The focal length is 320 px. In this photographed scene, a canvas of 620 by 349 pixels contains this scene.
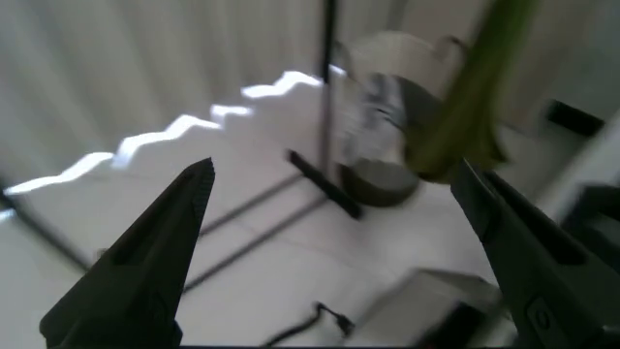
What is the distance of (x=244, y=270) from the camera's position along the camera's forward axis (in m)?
0.958

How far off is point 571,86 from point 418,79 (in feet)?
2.257

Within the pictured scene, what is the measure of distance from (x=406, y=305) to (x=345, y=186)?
1.894ft

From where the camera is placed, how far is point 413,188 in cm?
101.9

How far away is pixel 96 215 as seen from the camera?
1.085m

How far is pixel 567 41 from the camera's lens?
1.204 meters

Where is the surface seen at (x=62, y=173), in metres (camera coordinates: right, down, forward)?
(-0.938, -0.012, 1.165)

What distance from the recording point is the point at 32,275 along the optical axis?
0.933 m

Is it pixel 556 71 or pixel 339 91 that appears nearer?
pixel 339 91

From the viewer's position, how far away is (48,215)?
1.080 metres

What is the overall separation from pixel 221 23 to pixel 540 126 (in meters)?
1.455

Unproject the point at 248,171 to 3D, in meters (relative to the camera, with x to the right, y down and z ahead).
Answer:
(-0.243, -0.020, 1.246)

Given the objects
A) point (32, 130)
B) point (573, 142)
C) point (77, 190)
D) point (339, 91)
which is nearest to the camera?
point (339, 91)

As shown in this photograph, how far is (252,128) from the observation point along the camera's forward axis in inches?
56.45

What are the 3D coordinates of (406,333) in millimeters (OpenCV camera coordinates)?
(186, 300, 592)

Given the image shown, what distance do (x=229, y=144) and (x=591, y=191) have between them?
1.182 metres

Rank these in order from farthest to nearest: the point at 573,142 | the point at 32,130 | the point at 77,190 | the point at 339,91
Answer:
1. the point at 573,142
2. the point at 77,190
3. the point at 32,130
4. the point at 339,91

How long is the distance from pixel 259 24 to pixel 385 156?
2.939 ft

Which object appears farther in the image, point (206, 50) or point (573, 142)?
point (573, 142)

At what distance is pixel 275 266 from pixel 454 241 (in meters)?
0.596

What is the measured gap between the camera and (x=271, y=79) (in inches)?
60.70

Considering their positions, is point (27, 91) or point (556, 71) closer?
point (27, 91)

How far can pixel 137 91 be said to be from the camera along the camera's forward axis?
46.24 inches
